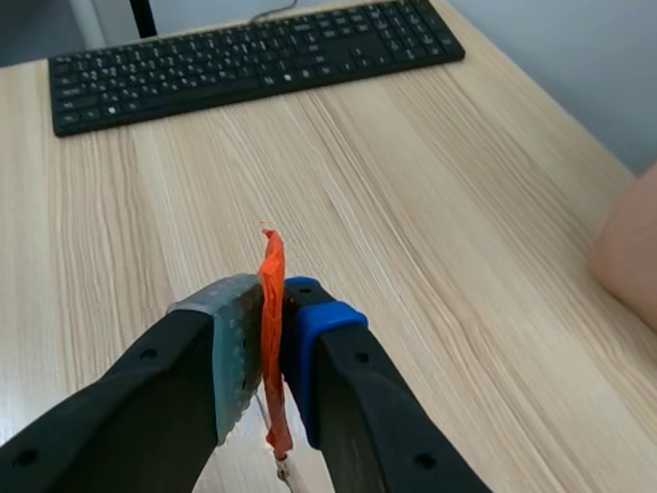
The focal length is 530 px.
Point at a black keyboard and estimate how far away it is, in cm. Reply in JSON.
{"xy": [247, 54], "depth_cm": 53.5}
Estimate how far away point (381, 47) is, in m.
0.546
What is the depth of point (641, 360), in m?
0.341
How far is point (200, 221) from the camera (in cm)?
42.2
